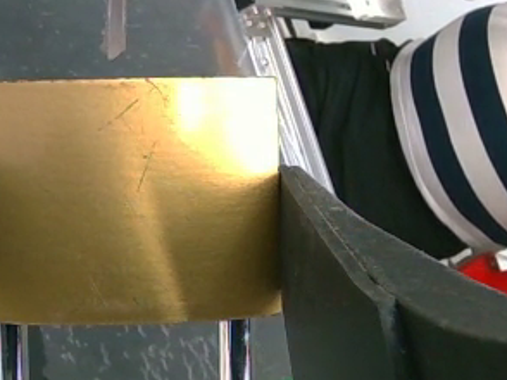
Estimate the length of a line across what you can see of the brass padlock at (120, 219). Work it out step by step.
Actual span: about 4.8 cm
Edges: (118, 79), (122, 323)
Apparent span = sqrt((122 - 118)^2 + (323 - 79)^2) = 244 px
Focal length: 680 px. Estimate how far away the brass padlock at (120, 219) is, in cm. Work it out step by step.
Depth = focal length * actual span / apparent span = 680 * 4.8 / 244 = 13.4 cm
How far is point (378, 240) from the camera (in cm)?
9.9
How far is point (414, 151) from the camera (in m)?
0.96
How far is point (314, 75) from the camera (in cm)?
109.8
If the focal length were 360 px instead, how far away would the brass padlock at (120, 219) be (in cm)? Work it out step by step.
Depth = focal length * actual span / apparent span = 360 * 4.8 / 244 = 7.1 cm
